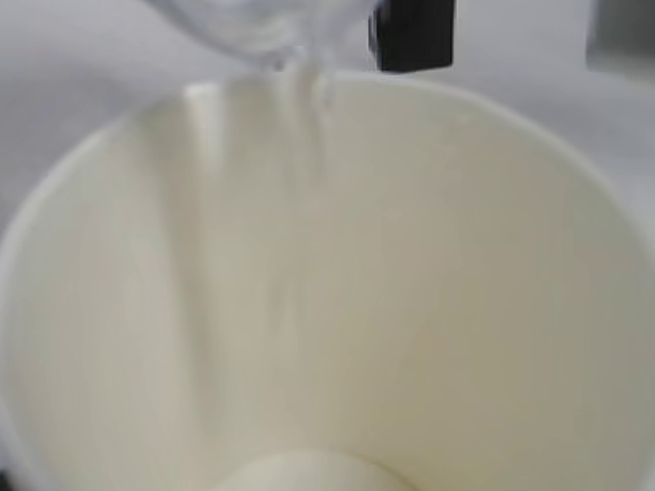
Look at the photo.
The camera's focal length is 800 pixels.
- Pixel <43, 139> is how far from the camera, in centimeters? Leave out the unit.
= 28.3
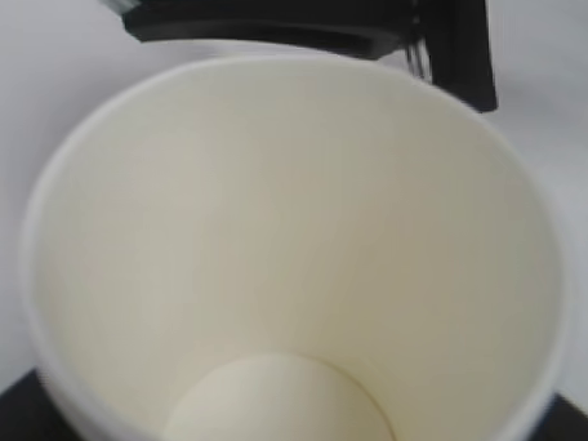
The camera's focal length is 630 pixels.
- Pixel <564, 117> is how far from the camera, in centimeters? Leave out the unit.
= 29.9
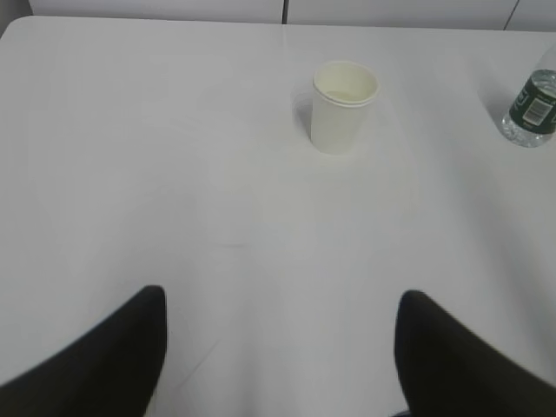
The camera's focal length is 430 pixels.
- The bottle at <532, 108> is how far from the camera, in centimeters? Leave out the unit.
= 49.4
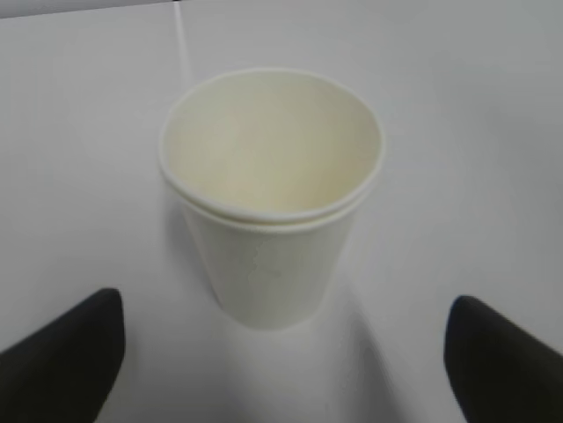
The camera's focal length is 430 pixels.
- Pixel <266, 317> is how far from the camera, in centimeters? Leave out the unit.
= 16.7
